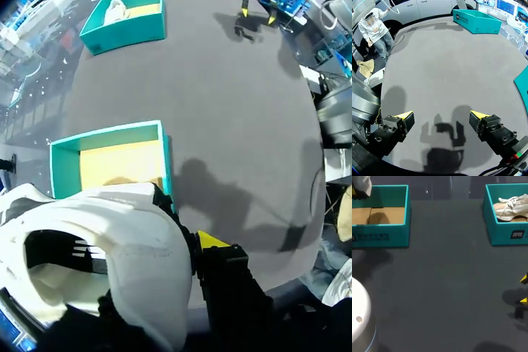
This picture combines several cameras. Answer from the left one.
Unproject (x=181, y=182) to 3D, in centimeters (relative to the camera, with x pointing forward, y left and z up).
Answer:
(43.0, -1.5, -1.7)

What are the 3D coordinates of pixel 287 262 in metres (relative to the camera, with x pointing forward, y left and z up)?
(0.426, -0.434, -0.349)

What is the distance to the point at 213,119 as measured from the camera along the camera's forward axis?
16.64 inches

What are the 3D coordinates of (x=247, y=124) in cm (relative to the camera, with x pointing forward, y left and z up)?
(42.0, -21.5, 15.7)

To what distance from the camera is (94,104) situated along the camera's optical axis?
0.43 m

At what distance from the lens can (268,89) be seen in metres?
0.41

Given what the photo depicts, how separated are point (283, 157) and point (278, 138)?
0.06m

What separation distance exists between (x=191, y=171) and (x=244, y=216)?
0.21 m

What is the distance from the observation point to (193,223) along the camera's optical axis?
1.419 feet

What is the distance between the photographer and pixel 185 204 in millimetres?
432

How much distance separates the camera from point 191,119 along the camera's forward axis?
424 mm

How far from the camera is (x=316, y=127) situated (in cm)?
40.7

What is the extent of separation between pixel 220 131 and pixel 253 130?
4.28 inches

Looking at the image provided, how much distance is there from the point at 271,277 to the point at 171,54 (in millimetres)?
920

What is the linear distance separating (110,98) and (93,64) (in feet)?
0.73

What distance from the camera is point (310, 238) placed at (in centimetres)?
41.9

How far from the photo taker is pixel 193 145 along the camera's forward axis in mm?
426

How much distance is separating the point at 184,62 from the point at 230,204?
483 mm
